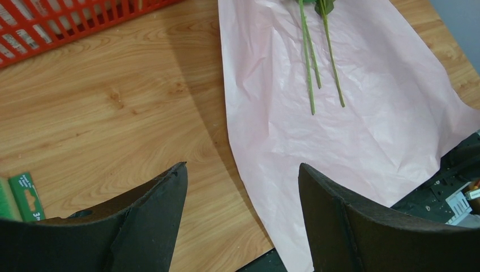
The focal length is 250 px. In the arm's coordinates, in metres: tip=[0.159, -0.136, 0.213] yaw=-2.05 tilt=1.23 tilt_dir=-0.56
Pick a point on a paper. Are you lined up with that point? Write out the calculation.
Paper: at (375, 143)
Where the gripper would land if lowered vertically: (206, 197)
Offset right in the image ~ 0.299 m
Offset up in the image ~ 0.106 m
Image right, in the arm's axes = (cos(yaw), sin(yaw)) = (cos(-2.05), sin(-2.05)) = (-0.461, -0.887)
Image up, in the arm's axes = (-sin(yaw), cos(yaw)) = (0.887, -0.461)
Move = offset right * image right + offset up * image up = 0.299 * (-0.461, -0.887) + 0.106 * (0.887, -0.461) = (-0.044, -0.314) m
Goal = tip + move = (0.159, -0.136) + (-0.044, -0.314) = (0.115, -0.450) m
Length of the move = sqrt((-0.044)**2 + (-0.314)**2) = 0.317 m
Lined up (within 0.02 m)? 0.317 >= 0.02, so no
